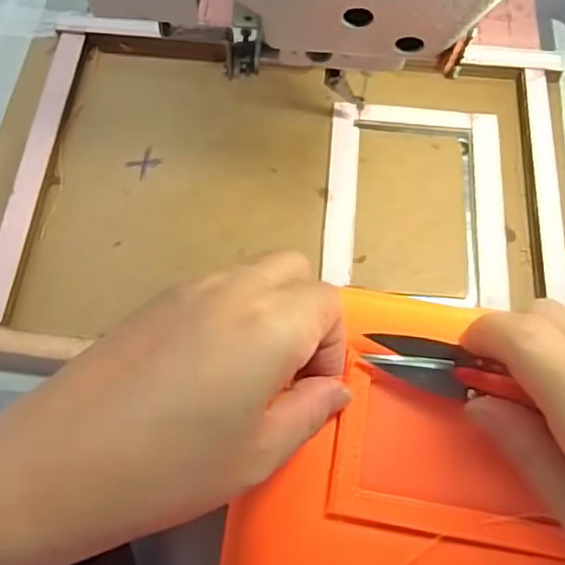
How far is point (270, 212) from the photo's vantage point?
0.33m

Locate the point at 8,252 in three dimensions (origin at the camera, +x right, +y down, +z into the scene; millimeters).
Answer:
(-139, -17, 318)

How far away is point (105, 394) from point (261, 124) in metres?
0.20

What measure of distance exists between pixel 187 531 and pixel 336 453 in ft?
0.33

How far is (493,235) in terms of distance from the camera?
1.085ft

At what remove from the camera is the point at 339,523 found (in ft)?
0.87

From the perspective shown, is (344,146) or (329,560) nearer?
(329,560)

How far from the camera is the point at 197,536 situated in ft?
1.07

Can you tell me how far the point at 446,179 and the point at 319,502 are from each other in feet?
0.58

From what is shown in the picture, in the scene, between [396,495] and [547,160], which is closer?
[396,495]

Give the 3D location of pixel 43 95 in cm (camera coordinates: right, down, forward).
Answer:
(-13.7, -10.8, 34.6)

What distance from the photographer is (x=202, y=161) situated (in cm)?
34.3

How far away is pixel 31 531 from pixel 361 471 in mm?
130

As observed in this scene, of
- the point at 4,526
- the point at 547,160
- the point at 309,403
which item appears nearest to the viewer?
the point at 4,526

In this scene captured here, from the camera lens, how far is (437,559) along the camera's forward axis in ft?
0.86

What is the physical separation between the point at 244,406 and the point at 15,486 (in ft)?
0.23

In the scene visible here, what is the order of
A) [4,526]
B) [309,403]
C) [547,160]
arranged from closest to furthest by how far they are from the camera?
[4,526]
[309,403]
[547,160]

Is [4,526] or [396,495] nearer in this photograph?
[4,526]

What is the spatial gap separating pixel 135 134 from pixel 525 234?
21.9 cm

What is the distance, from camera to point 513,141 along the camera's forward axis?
1.137 ft

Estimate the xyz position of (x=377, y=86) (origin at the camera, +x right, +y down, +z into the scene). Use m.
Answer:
(0.056, -0.116, 0.359)

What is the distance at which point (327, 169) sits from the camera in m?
0.34

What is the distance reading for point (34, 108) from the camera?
34.7 cm
